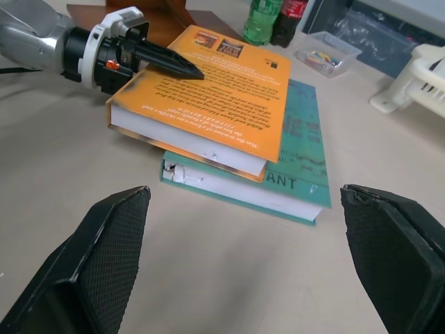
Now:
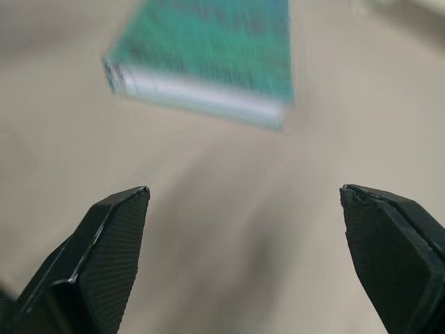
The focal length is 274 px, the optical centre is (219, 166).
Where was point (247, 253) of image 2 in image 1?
out of view
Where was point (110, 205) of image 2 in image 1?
on the gripper
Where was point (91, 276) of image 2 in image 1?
on the gripper
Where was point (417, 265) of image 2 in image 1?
on the gripper
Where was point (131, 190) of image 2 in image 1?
on the gripper
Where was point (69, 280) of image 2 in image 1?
on the gripper
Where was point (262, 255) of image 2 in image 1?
out of view
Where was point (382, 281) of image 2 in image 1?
on the gripper
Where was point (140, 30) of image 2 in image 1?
hidden
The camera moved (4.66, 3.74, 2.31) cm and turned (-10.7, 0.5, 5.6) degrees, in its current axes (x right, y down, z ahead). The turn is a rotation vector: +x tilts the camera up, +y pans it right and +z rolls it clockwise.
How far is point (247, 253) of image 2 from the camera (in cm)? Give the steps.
Match in image 1: out of view, so can't triangulate
Depth ~ 17.9 cm
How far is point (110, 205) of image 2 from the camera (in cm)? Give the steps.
Match in image 1: it moves with the camera, so can't triangulate
Depth ~ 7.6 cm
